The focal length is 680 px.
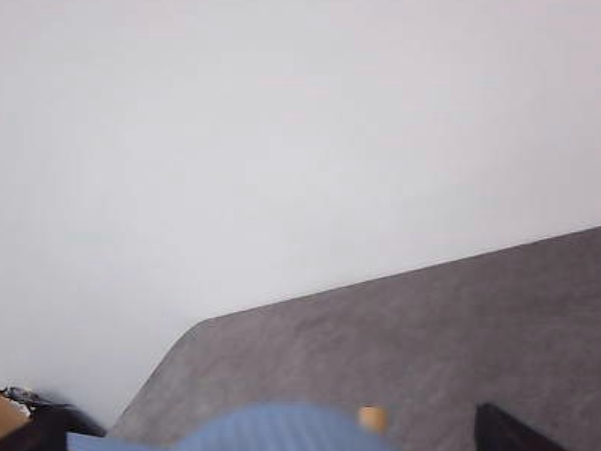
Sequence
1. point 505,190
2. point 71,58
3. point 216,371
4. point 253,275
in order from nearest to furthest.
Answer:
point 505,190, point 71,58, point 253,275, point 216,371

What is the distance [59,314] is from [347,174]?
564mm

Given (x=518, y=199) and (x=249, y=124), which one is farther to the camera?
(x=249, y=124)

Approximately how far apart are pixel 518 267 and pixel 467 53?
0.18 m

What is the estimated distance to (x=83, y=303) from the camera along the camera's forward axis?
0.93 meters

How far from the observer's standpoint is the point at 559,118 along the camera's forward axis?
48.1cm

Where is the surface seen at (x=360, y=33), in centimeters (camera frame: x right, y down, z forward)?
(4.3, -13.8, 50.7)

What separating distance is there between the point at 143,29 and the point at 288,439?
20.94 inches

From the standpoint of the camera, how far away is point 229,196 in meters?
0.69

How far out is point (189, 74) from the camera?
0.62 metres

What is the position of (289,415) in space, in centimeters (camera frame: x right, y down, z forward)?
(-0.2, 4.1, 14.4)

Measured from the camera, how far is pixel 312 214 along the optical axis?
65.1cm

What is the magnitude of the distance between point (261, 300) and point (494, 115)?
1.297 ft

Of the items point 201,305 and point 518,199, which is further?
point 201,305

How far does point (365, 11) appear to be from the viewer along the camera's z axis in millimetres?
494

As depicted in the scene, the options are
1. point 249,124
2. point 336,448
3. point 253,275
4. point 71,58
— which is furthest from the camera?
point 253,275

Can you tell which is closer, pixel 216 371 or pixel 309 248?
pixel 309 248

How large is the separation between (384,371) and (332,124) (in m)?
0.21

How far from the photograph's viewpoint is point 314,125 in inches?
22.91

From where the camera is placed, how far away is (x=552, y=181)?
1.699ft

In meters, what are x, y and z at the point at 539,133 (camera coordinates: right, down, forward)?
(0.169, -0.064, 0.495)

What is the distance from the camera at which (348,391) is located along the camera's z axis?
1.897 feet

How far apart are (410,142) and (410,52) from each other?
7.6 centimetres
